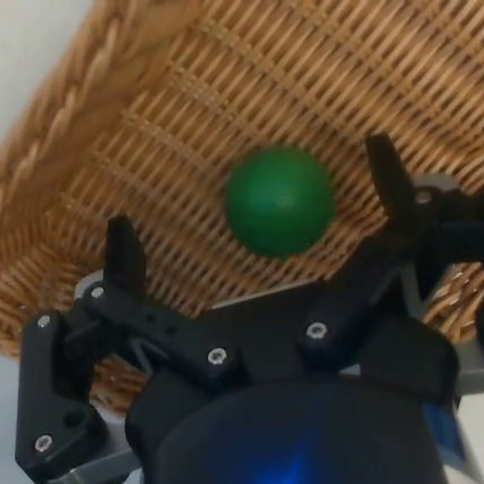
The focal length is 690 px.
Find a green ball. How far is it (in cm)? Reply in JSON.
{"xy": [280, 195], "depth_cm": 26.4}
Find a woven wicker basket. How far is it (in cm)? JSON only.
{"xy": [166, 90], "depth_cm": 27.7}
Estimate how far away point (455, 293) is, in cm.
28.5
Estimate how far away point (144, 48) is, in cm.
23.9
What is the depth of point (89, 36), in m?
0.217
